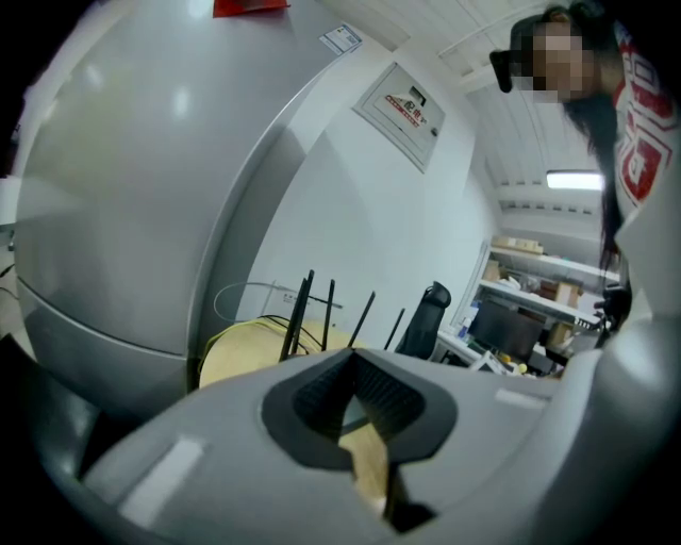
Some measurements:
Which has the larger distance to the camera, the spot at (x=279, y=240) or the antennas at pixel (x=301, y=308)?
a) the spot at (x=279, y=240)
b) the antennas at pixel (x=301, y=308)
a
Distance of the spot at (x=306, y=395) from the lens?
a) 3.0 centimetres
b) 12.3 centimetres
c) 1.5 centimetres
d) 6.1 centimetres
d
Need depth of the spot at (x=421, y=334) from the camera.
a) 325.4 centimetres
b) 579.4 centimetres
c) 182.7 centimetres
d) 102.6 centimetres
d
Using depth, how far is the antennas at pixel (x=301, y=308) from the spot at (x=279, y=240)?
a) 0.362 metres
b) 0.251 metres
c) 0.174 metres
a
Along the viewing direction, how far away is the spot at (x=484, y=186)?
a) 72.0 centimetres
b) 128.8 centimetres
b
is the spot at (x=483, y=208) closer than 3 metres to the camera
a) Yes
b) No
a
